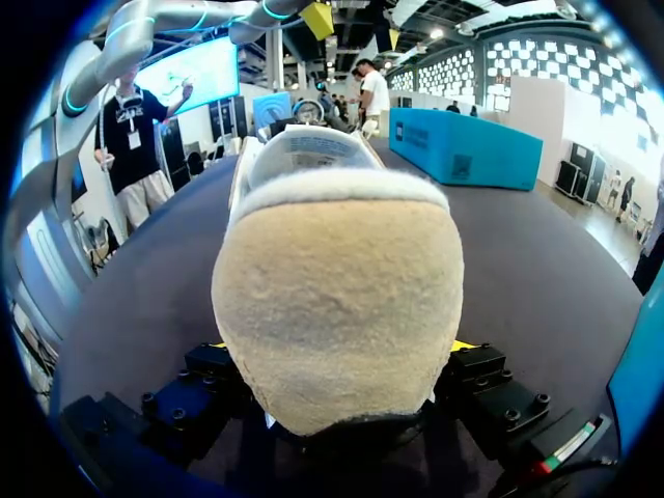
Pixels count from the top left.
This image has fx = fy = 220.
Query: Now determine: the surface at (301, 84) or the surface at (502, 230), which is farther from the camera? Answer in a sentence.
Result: Seen from the camera, of the surface at (301, 84) and the surface at (502, 230) the further one is the surface at (301, 84).
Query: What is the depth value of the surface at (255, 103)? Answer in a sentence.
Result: The camera's distance to the surface at (255, 103) comes out to 2.22 m.
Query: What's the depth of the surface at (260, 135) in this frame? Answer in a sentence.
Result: Looking through the camera, the surface at (260, 135) is about 2.31 m away.
